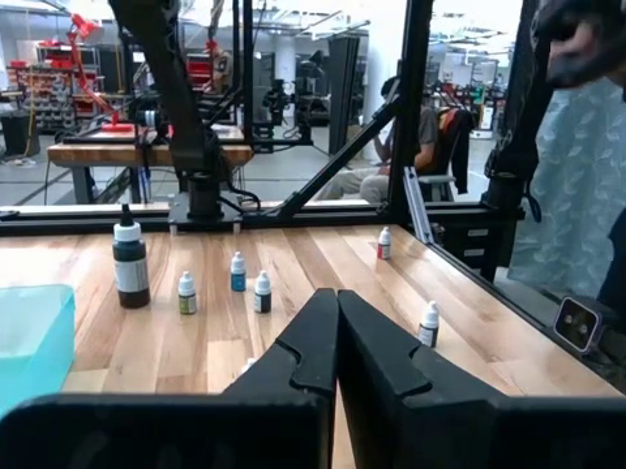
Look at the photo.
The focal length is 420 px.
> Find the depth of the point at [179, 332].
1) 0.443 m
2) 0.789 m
1
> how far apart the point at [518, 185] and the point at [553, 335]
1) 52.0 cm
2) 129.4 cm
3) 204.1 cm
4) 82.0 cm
1
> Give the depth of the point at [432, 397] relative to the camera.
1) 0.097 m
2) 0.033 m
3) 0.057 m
3
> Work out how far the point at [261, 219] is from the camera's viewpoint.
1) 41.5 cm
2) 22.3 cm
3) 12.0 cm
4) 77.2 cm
4
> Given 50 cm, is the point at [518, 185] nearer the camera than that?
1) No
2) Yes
1
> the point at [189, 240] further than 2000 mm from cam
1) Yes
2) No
2
